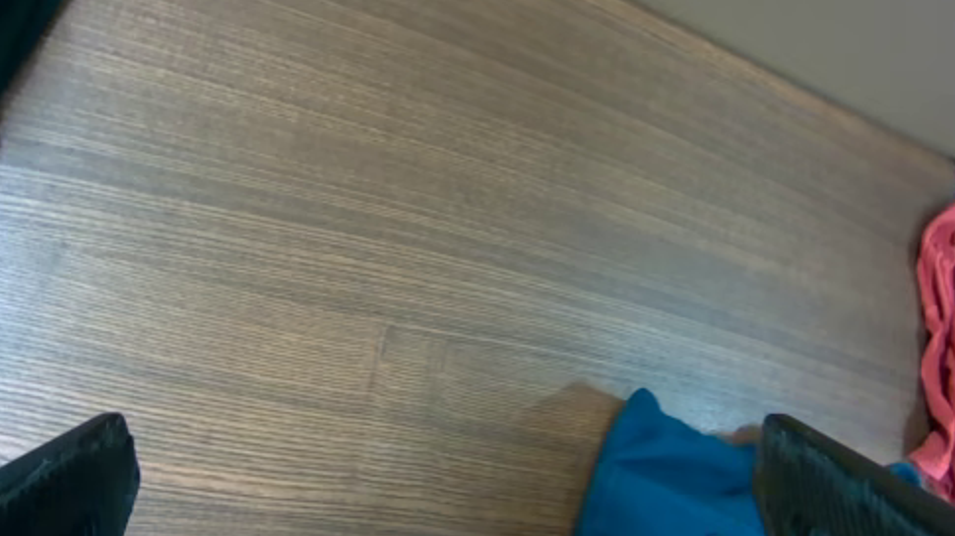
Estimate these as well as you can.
<question>Relative to the hand, does the blue cloth at [670, 517] fall on the left or right? Answer in a sentence.</question>
<answer>Horizontally, the blue cloth at [670, 517] is offset from the gripper to the right.</answer>
<question>how far do the fingers have to go forward to get to the blue cloth at [670, 517]
Answer in a sentence.</question>
<answer>Only counting the approach direction, the blue cloth at [670, 517] is forward of the fingertip plane by 0.189 m.</answer>
<question>How far is the blue cloth at [670, 517] displaced vertically from the end effector's aim, in the end effector frame? Answer in a sentence.</question>
<answer>In the eye-in-hand camera, the up/down gap between the gripper's aim and the blue cloth at [670, 517] is 0.250 m down.</answer>
